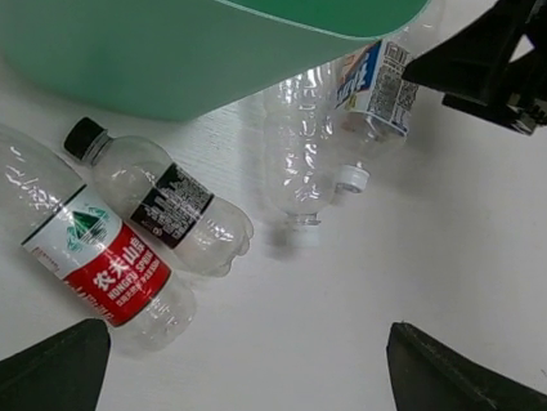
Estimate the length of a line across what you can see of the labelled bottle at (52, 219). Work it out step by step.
Real size: about 6.0 cm
Opposite edges: (25, 248), (86, 185)
Apparent size = sqrt((86 - 25)^2 + (248 - 185)^2) = 88 px
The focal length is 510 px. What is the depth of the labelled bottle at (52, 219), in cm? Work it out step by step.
Distance from the camera = focal length * real size / apparent size = 510 * 6.0 / 88 = 34.8 cm
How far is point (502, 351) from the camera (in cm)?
61.0
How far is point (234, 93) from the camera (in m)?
0.309
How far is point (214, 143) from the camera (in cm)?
44.1
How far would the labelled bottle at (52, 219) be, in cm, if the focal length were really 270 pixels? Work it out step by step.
Distance from the camera = focal length * real size / apparent size = 270 * 6.0 / 88 = 18.4 cm
